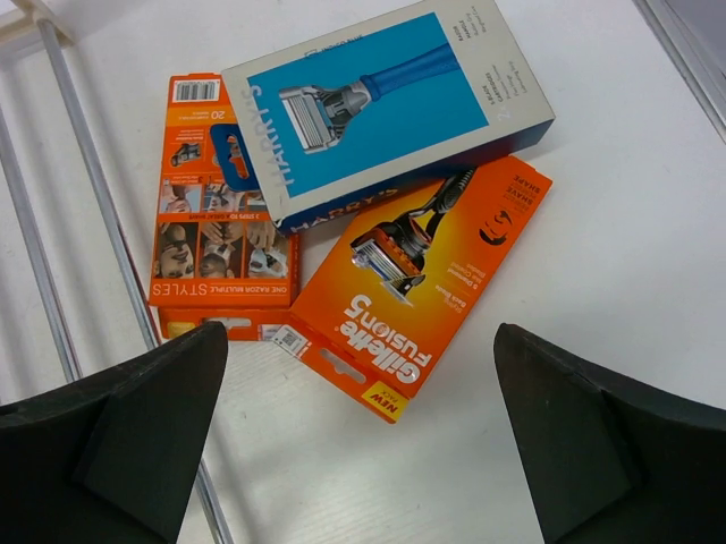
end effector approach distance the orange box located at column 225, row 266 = 11.5 cm
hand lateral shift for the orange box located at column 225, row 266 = 8.9 cm to the left
